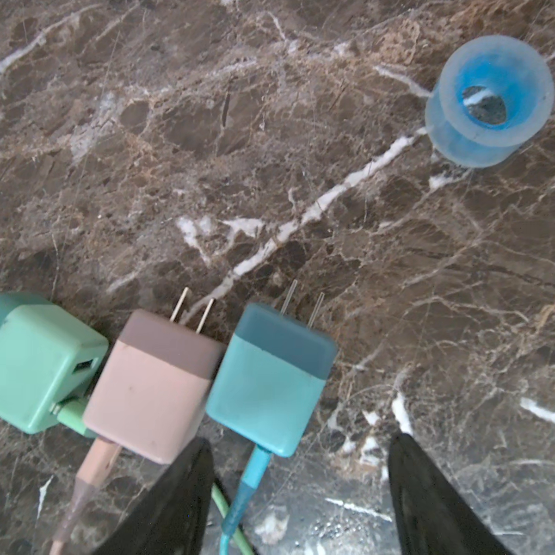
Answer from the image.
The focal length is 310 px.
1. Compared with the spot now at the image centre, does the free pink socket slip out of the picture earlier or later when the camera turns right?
earlier
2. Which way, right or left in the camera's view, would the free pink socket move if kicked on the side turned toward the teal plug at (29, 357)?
right
